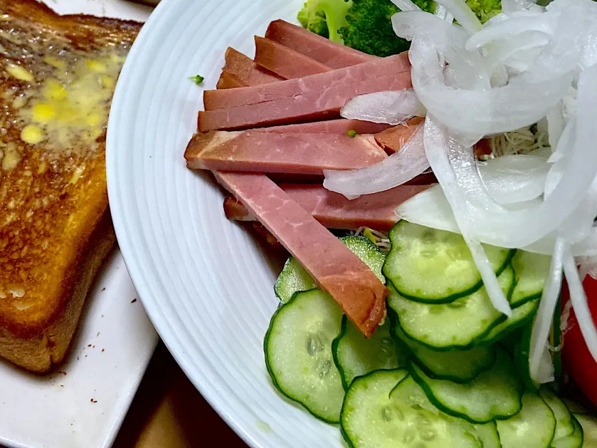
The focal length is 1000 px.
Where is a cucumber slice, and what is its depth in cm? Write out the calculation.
Location: (306, 353)
Opposite edges: (297, 292), (316, 416)
Size in pixels = sqrt((316 - 297)^2 + (416 - 292)^2) = 125 px
True size: about 3.6 cm
Distance = focal length * true size / size in pixels = 1000 * 3.6 / 125 = 28.8 cm
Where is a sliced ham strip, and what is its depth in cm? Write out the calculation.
Location: (297, 105)
Opposite edges: (198, 124), (410, 81)
Size in pixels = sqrt((410 - 198)^2 + (124 - 81)^2) = 216 px
True size: about 7.0 cm
Distance = focal length * true size / size in pixels = 1000 * 7.0 / 216 = 32.4 cm
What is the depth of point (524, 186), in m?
0.283
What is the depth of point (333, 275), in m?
0.289
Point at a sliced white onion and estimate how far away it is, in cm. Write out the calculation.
Location: (459, 209)
Opposite edges: (426, 117), (507, 315)
Size in pixels = sqrt((507 - 426)^2 + (315 - 117)^2) = 214 px
True size: about 6.0 cm
Distance = focal length * true size / size in pixels = 1000 * 6.0 / 214 = 28.0 cm
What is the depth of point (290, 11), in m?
0.375
